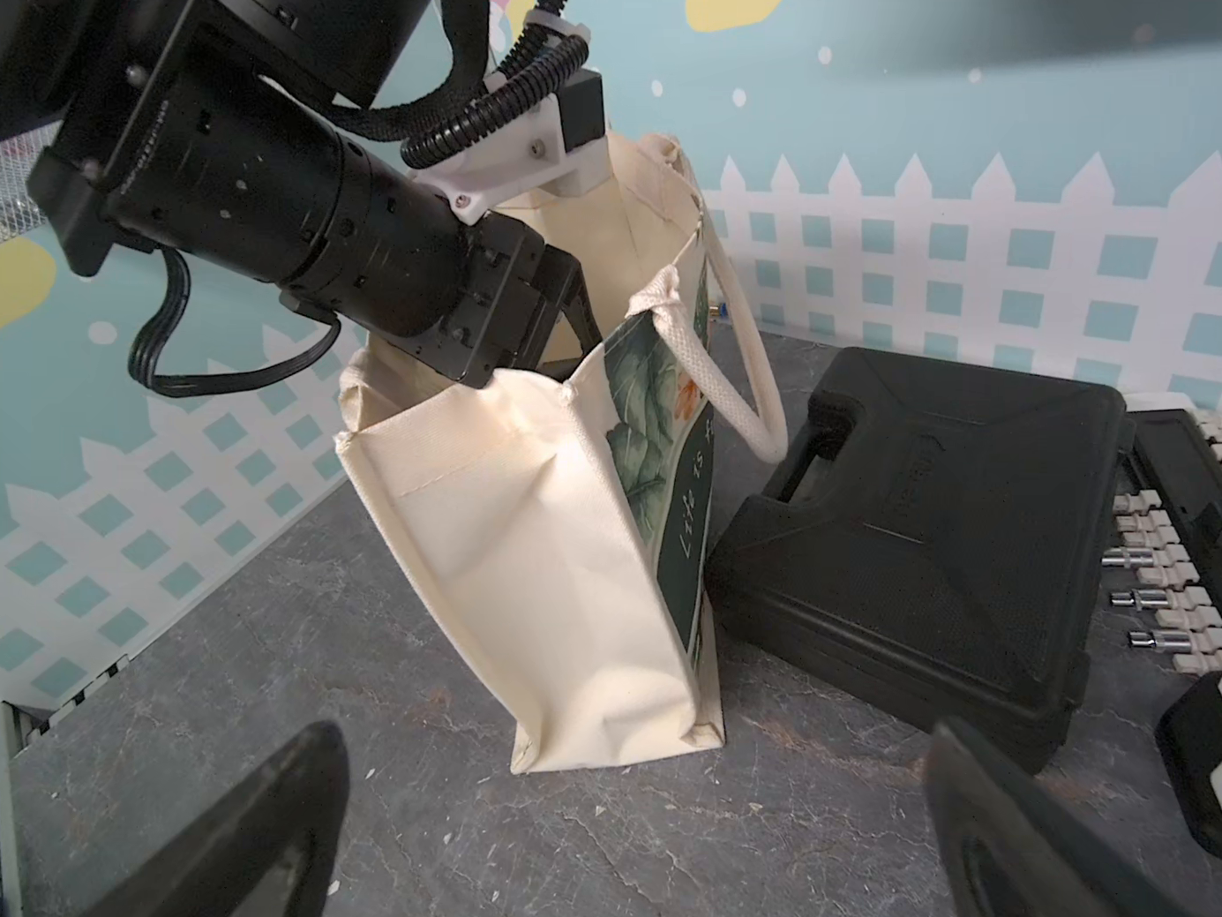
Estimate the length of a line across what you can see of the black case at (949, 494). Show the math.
Real size ≈ 22.9 cm
Edge pixels: (866, 700), (1000, 370)
Size in the image = √((1000 − 866)² + (700 − 370)²) = 356 px
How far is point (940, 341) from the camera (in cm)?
56.3
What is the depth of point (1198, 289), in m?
0.413
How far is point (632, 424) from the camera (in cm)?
25.3
